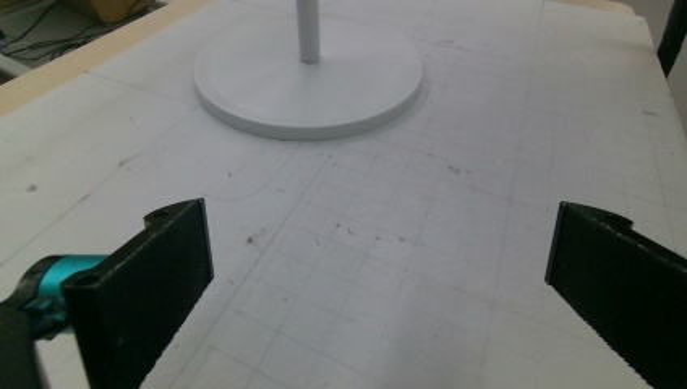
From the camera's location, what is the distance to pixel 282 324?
6.72 inches

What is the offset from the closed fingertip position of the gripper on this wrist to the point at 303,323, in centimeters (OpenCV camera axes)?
(-2.9, 5.7, 5.9)

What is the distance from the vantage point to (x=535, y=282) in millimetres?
191

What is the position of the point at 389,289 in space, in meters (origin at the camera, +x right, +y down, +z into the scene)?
(0.025, 0.051, 0.186)

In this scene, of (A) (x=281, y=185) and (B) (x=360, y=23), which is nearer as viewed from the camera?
(A) (x=281, y=185)

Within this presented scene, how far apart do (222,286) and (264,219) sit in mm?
49

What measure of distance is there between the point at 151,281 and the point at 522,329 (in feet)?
0.563

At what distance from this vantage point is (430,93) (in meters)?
0.325

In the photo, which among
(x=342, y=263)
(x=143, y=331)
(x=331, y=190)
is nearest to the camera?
(x=143, y=331)

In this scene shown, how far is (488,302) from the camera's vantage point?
182mm

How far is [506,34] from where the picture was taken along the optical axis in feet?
1.341

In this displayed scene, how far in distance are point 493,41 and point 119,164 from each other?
0.391m

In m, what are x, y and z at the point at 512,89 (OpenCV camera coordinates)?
(0.162, -0.098, 0.331)

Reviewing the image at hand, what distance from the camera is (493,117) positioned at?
0.301 metres

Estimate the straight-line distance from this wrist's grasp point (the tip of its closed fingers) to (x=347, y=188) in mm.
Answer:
125

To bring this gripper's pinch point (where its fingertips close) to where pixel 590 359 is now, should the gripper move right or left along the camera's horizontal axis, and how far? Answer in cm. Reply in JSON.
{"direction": "right", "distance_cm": 10.7}

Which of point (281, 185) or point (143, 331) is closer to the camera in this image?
point (143, 331)

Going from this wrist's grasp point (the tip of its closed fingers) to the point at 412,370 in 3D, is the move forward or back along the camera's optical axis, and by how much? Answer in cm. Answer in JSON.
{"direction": "forward", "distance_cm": 4.6}

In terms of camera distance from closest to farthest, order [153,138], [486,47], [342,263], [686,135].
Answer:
[342,263] → [153,138] → [686,135] → [486,47]

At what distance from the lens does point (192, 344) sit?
0.533 ft

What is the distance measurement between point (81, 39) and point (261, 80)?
1740mm

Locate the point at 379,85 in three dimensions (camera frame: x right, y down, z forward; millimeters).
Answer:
(33, -94, 305)

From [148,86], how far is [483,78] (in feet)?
1.043

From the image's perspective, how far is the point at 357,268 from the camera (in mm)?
194

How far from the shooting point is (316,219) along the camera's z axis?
218 millimetres

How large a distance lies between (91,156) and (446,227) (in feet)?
0.829

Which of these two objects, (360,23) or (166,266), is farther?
(360,23)
